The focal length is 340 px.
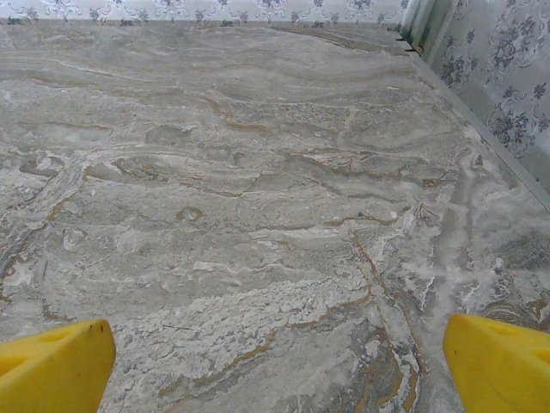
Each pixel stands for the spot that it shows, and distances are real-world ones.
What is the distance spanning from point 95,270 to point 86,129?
12.1 cm

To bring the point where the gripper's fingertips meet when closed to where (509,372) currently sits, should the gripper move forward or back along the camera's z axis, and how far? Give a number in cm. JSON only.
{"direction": "back", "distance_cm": 2.3}

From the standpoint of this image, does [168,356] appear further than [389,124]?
No

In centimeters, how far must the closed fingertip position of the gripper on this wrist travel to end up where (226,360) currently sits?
6.5

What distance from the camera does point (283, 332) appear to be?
155 mm

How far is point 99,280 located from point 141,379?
0.054 m

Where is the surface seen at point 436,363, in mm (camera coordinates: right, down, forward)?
(73, 71, 151)

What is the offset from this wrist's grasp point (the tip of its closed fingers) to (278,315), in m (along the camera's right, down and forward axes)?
(0.000, 0.016, 0.067)

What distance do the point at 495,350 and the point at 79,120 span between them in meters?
0.274

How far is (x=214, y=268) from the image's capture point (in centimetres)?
17.4

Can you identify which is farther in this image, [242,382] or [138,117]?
[138,117]

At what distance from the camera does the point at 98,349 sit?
88 millimetres

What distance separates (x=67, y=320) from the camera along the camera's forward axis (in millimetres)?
151

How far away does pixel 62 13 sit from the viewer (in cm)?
36.6

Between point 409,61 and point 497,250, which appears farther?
point 409,61

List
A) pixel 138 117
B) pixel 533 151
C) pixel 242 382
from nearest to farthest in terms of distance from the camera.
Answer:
pixel 242 382, pixel 138 117, pixel 533 151

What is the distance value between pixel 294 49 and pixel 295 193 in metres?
0.204

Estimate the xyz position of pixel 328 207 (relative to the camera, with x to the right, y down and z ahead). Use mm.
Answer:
(32, 1, 208)

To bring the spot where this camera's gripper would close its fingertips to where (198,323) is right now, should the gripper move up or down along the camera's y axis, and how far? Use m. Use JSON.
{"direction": "down", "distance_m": 0.019}

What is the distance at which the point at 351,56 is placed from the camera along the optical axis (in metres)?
0.346

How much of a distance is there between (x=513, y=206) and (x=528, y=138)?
14.9 centimetres

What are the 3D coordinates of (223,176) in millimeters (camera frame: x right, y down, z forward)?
(-34, -19, 218)

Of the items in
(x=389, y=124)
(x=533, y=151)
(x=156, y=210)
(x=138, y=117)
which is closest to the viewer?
(x=156, y=210)

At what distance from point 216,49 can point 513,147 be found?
0.316 meters

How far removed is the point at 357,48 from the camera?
1.180 feet

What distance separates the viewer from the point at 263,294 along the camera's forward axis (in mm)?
167

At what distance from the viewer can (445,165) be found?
0.798 ft
